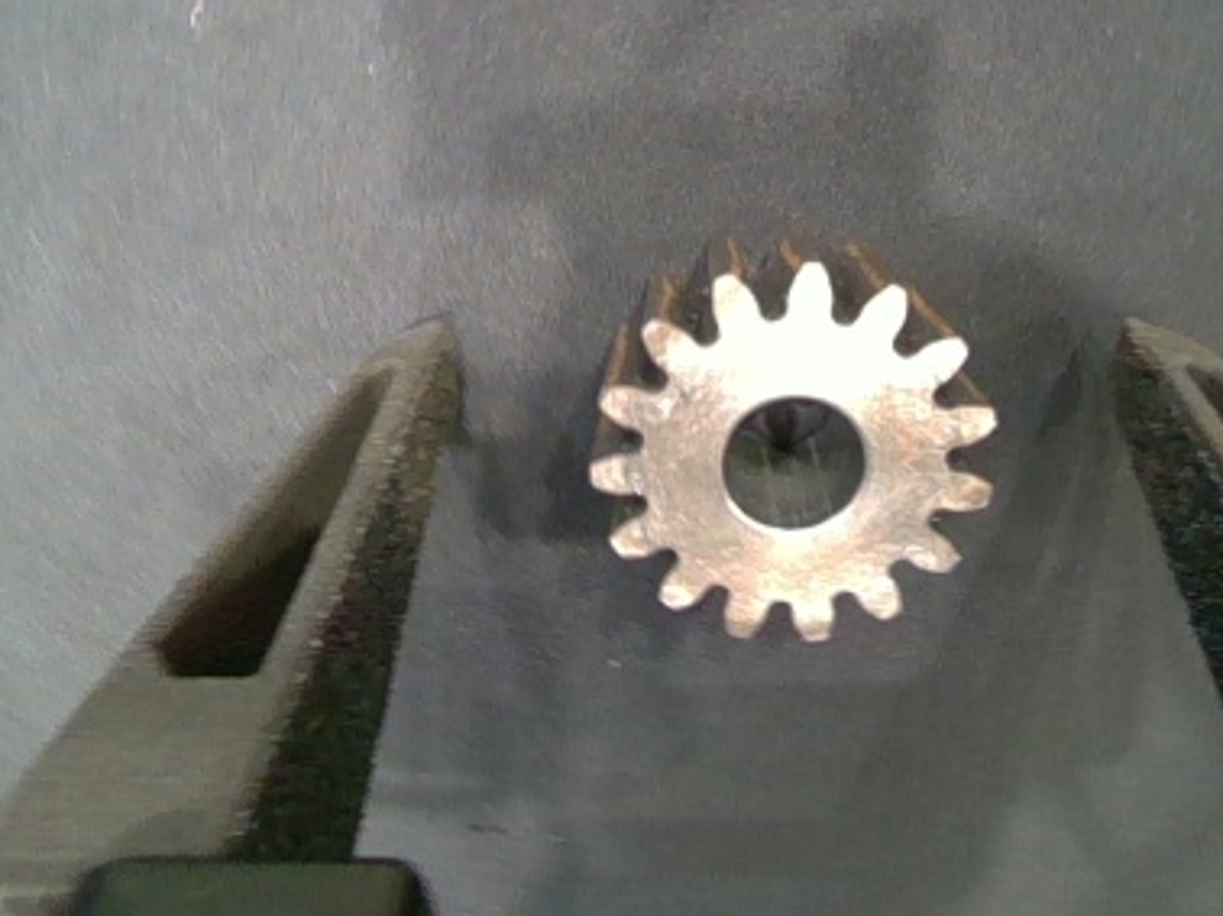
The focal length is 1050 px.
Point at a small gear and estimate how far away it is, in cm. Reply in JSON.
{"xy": [723, 367], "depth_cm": 10.3}
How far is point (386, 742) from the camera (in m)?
0.151
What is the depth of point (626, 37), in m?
0.119
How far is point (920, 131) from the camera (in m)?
0.122
